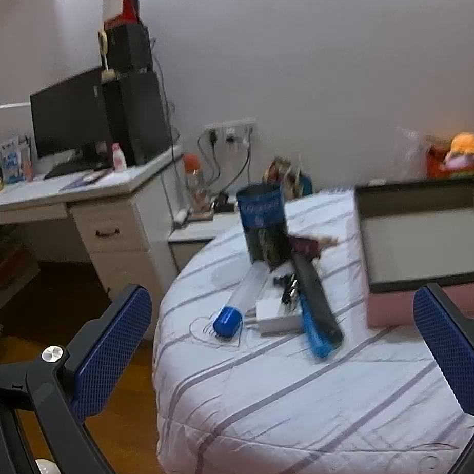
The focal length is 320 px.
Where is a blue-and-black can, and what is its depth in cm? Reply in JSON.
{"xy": [260, 200], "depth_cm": 42.2}
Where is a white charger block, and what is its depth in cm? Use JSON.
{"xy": [274, 316], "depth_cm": 32.6}
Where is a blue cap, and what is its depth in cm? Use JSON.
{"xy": [225, 326], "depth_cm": 32.4}
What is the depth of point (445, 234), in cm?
45.5
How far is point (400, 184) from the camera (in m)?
0.538
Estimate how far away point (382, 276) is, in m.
0.390
